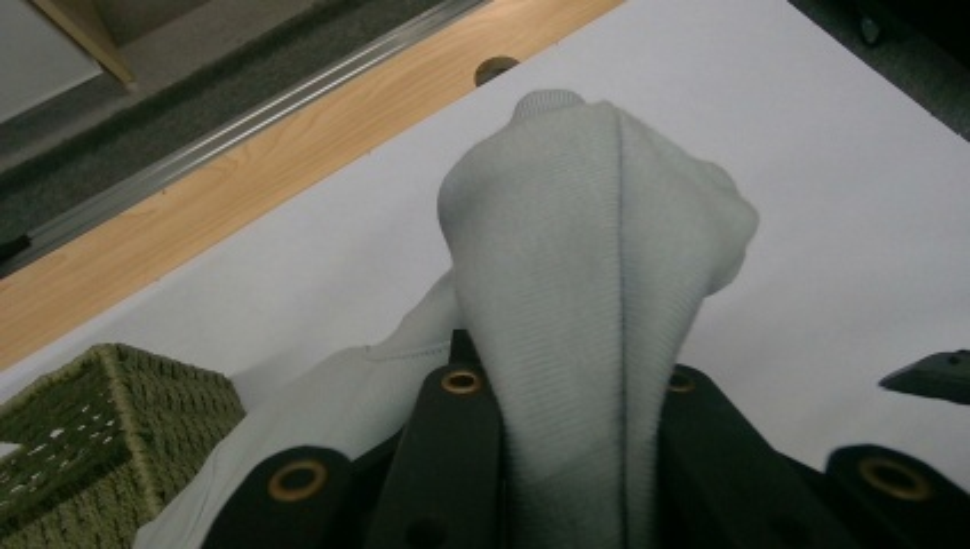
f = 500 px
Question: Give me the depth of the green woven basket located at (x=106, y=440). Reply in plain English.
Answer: The distance from the camera to the green woven basket located at (x=106, y=440) is 323 mm.

